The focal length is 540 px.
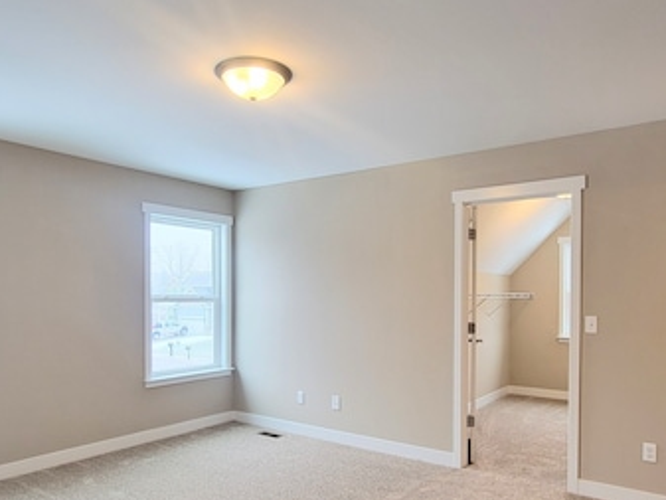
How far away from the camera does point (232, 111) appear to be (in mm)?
3383

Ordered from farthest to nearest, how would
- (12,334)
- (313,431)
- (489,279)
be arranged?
(489,279), (313,431), (12,334)

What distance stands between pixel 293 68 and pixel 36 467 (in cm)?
349

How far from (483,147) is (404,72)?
1533 millimetres

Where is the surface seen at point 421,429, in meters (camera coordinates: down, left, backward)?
(1.50, -0.73, -4.32)

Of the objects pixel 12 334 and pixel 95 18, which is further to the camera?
pixel 12 334

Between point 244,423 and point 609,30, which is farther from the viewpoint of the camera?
point 244,423

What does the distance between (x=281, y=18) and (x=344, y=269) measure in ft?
9.30

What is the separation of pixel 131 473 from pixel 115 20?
3.11 metres

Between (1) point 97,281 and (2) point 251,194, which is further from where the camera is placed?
(2) point 251,194

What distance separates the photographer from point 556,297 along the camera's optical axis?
7.16 meters

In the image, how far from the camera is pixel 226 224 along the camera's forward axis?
18.5 ft

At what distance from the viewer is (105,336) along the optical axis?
14.9 ft

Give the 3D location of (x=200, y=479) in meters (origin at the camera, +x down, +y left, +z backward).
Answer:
(1.69, 0.97, -3.79)

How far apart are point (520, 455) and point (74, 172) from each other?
4375 millimetres

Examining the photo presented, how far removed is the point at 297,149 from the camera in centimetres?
423

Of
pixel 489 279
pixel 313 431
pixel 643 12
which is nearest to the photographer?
pixel 643 12

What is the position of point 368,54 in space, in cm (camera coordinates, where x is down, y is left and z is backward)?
(-88, -16, -262)

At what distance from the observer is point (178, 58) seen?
8.69 ft

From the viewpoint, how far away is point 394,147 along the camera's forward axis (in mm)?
4182

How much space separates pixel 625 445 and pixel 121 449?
3.90 metres

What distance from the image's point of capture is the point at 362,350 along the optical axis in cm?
473

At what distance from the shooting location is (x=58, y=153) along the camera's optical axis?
14.2ft
